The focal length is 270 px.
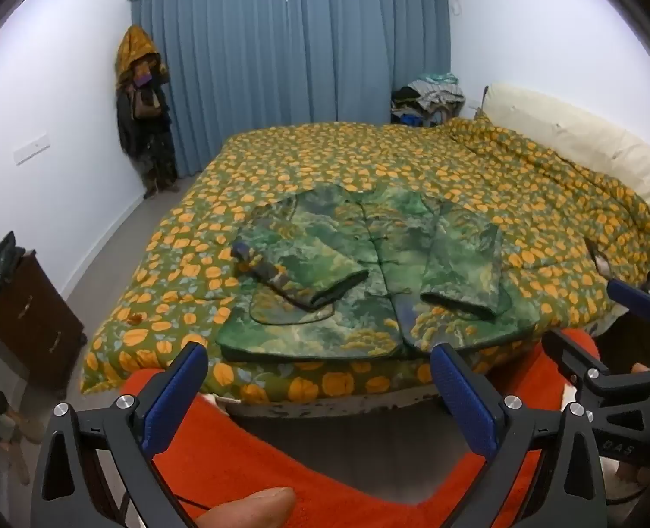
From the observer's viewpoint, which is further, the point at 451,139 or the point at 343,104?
the point at 343,104

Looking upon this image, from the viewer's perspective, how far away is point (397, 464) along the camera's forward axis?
60.1 centimetres

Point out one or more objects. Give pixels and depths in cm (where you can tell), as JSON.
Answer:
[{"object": "dark dresser", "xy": [26, 303]}, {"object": "green landscape-print padded jacket", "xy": [362, 277], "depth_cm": 48.2}, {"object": "bed", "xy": [405, 155], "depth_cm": 122.5}]

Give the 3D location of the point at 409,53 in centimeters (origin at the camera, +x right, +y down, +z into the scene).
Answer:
(89.7, -220.7, 204.2)

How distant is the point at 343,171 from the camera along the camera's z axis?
1.011 meters

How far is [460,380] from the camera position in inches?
3.46

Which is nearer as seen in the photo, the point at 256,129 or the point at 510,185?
the point at 510,185

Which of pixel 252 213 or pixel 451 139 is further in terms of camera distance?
pixel 451 139

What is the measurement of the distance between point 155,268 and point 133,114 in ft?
6.635

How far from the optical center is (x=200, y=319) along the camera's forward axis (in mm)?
459

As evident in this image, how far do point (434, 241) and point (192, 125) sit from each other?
8.860 ft

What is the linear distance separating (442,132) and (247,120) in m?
1.810

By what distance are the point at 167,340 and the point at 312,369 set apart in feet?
0.816

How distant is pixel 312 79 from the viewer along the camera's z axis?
2134 mm

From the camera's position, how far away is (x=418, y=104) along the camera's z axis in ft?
7.356

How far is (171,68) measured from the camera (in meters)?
1.773

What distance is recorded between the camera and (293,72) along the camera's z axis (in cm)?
204.5

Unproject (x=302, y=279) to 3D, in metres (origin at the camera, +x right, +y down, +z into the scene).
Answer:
(-0.039, 0.027, 0.455)
